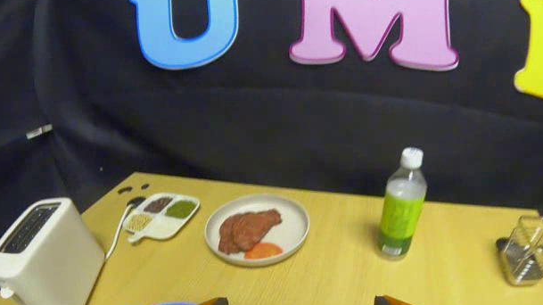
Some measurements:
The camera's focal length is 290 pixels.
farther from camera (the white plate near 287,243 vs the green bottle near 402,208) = white plate
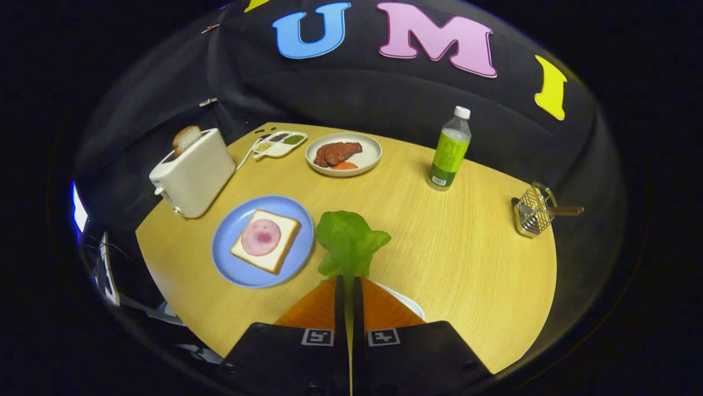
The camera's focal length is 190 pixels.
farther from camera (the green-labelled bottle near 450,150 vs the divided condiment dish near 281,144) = divided condiment dish
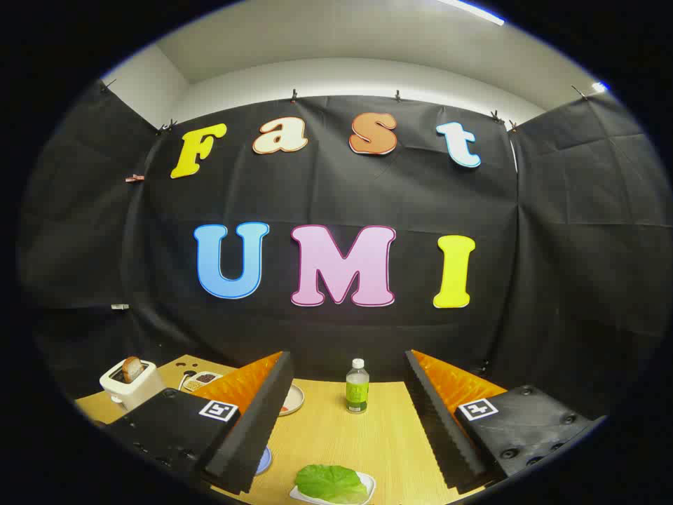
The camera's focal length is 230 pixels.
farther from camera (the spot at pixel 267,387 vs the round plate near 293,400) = round plate near 293,400
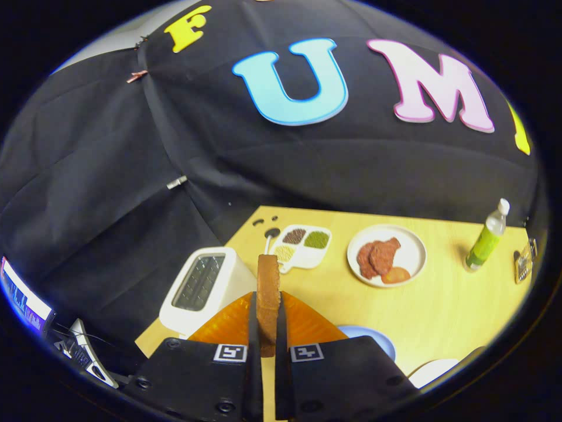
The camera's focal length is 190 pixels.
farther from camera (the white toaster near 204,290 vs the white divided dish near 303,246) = white divided dish
